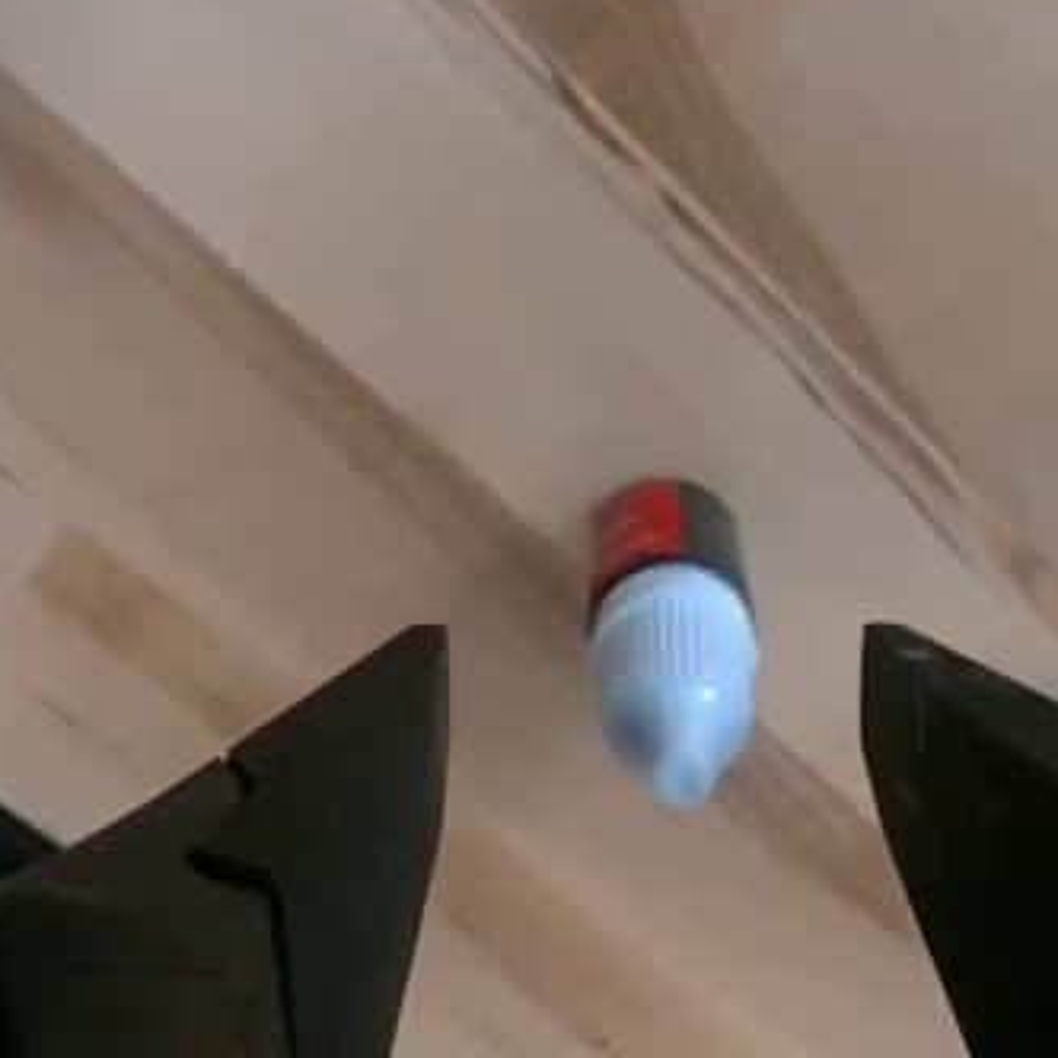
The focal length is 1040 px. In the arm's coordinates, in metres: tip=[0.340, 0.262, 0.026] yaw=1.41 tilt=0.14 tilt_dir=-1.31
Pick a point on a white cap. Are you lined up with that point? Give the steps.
White cap: at (673, 629)
Going straight down, the gripper lands at: (663, 665)
Error right in the picture ≈ 0.001 m
Error up in the picture ≈ 0.008 m
Picture right, in the arm's axes = (cos(yaw), sin(yaw)) = (cos(1.41), sin(1.41)) = (0.160, 0.987)
Picture up, in the arm's axes = (-sin(yaw), cos(yaw)) = (-0.987, 0.160)
Move = error right × picture right + error up × picture up = 0.001 × (0.160, 0.987) + 0.008 × (-0.987, 0.160) = (-0.008, 0.002) m
New position = tip + move = (0.340, 0.262) + (-0.008, 0.002) = (0.332, 0.264) m
Length of the move = √((-0.008)² + 0.002²) = 0.008 m
Lined up (within 0.02 m)? 0.008 < 0.02, so yes
